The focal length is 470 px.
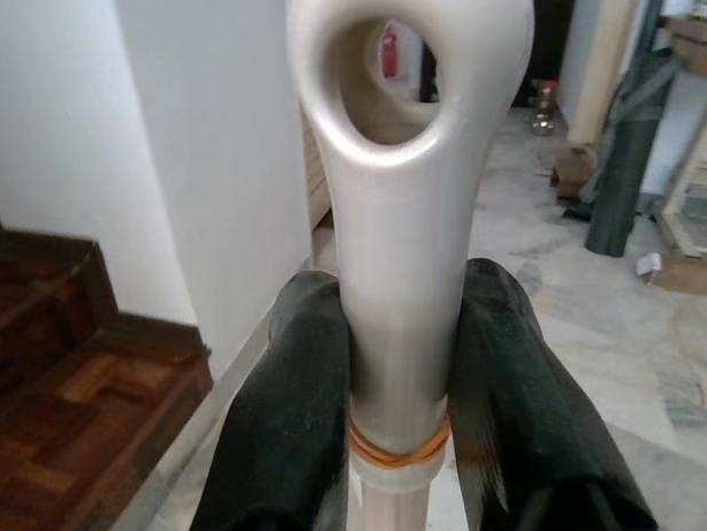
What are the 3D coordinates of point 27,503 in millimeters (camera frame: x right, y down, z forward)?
(-493, 360, 721)

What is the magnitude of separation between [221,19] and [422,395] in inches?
36.21

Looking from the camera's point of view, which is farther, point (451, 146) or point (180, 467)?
point (180, 467)

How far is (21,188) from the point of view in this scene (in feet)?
2.80

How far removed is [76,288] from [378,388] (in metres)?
0.97

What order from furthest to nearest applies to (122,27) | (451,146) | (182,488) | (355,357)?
1. (182,488)
2. (122,27)
3. (355,357)
4. (451,146)

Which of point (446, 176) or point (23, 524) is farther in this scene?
point (23, 524)

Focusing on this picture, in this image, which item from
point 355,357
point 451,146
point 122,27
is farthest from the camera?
point 122,27

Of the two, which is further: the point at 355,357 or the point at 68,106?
the point at 68,106

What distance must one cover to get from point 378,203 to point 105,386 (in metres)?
0.94

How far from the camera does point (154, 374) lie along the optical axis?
34.79 inches

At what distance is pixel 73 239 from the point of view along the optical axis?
870 mm

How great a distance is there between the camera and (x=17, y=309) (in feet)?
2.69

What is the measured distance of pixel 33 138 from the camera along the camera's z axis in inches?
31.45

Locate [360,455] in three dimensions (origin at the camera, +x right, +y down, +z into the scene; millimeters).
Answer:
(2, 40, 99)

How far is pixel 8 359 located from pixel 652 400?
128.9 centimetres

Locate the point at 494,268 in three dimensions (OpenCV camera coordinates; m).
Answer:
(0.028, 0.001, 0.094)

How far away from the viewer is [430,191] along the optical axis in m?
0.06

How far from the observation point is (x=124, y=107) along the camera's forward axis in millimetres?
710

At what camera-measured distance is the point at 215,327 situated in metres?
0.97

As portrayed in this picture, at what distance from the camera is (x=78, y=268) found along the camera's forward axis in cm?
88.8

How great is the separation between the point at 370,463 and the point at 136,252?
0.84m

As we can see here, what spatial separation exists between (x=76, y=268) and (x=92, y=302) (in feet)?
0.26
